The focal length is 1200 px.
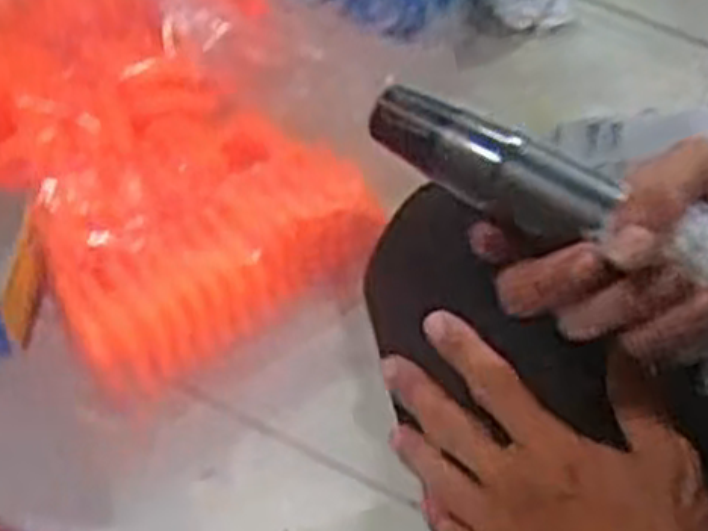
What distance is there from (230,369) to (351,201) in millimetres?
116

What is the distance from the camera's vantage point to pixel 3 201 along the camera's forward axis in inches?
25.15

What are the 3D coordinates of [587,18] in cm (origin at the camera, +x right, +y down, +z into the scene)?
(16.0, -16.8, 82.8)

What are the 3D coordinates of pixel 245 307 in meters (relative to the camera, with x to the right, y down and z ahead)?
(-0.058, 0.023, 0.650)

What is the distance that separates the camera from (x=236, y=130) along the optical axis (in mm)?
711

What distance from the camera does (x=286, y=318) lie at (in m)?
0.677

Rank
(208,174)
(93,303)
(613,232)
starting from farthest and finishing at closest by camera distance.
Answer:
(208,174) > (93,303) > (613,232)

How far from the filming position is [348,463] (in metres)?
0.644

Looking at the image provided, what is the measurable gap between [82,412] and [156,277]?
81mm

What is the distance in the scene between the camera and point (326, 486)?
63.7 centimetres

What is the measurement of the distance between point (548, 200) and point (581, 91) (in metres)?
0.354

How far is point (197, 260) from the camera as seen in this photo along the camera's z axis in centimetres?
63.1

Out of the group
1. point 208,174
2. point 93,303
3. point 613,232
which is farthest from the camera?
point 208,174

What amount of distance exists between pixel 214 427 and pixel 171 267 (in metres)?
0.091

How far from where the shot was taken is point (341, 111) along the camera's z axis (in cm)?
69.2

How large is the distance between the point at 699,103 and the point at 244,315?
33.7 centimetres

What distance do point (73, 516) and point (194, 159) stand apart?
211 millimetres

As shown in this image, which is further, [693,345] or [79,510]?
[79,510]

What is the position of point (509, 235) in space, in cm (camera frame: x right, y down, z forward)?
(5.9, -1.1, 46.0)

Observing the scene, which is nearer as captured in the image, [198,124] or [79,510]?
[79,510]

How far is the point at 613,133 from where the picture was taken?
0.735 metres

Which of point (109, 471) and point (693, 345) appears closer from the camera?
point (693, 345)

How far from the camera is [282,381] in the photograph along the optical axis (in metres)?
0.676
